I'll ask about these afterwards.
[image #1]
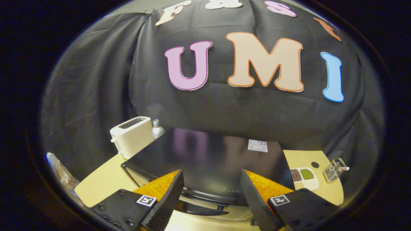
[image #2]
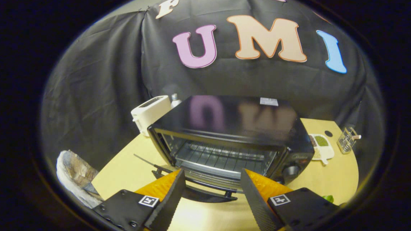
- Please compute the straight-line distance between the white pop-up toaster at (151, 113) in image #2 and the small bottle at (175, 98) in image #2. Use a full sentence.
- The 3D distance between the white pop-up toaster at (151, 113) in image #2 and the small bottle at (175, 98) in image #2 comes to 13.4 centimetres.
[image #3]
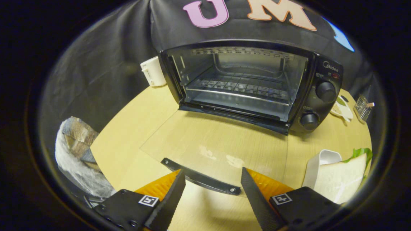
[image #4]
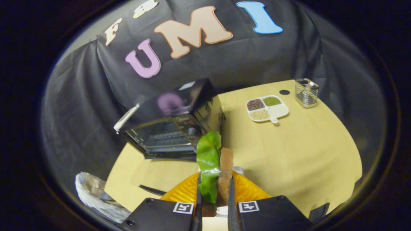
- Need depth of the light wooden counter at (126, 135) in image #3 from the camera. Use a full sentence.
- Along the camera's viewing axis, the light wooden counter at (126, 135) in image #3 is 31.9 centimetres out.
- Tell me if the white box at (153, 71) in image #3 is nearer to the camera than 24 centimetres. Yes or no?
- no
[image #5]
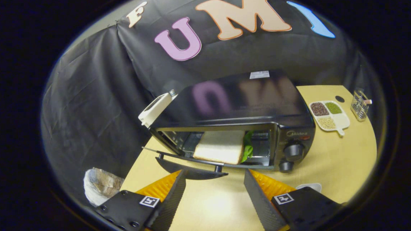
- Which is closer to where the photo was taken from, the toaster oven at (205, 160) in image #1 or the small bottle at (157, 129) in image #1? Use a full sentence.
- The nearer to the camera, of the toaster oven at (205, 160) in image #1 and the small bottle at (157, 129) in image #1, is the toaster oven.
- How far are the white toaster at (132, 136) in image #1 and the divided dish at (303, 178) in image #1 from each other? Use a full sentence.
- The vector from the white toaster at (132, 136) in image #1 to the divided dish at (303, 178) in image #1 has a length of 70.9 centimetres.
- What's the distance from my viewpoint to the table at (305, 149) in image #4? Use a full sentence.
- From where the picture was taken, the table at (305, 149) in image #4 is about 21.3 centimetres away.
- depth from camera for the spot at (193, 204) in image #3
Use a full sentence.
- The spot at (193, 204) in image #3 lies at roughly 14.6 centimetres from the camera.
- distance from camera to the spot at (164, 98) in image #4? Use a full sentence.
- The camera is separated from the spot at (164, 98) in image #4 by 37.8 centimetres.
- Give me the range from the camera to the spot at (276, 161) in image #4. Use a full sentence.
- The z-distance from the camera to the spot at (276, 161) in image #4 is 23.4 centimetres.
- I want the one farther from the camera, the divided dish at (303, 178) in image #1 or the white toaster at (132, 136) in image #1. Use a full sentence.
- Measured from the camera, the farther of the divided dish at (303, 178) in image #1 and the white toaster at (132, 136) in image #1 is the white toaster.
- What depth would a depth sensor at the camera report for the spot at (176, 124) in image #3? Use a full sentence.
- The spot at (176, 124) in image #3 sits 30.8 centimetres from the camera.
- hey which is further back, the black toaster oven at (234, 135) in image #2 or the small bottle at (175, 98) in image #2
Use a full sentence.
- Of the pair the black toaster oven at (234, 135) in image #2 and the small bottle at (175, 98) in image #2, the one farther out is the small bottle.
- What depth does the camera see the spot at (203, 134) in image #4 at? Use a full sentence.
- Relative to the camera, the spot at (203, 134) in image #4 sits at a depth of 26.0 centimetres.
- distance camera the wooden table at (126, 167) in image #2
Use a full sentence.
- The scene depth at the wooden table at (126, 167) in image #2 is 35.0 centimetres.
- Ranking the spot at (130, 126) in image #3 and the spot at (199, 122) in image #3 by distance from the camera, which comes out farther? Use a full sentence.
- Depth comparison of the spot at (130, 126) in image #3 and the spot at (199, 122) in image #3: the farther is the spot at (130, 126) in image #3.
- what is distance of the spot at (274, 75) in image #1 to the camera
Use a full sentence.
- From the look of it, the spot at (274, 75) in image #1 is 41.7 centimetres from the camera.
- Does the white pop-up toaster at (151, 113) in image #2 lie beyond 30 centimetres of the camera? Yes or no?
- yes
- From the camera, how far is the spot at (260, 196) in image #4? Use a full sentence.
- Along the camera's viewing axis, the spot at (260, 196) in image #4 is 6.6 centimetres out.
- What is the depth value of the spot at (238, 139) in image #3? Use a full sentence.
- The spot at (238, 139) in image #3 lies at roughly 23.2 centimetres from the camera.
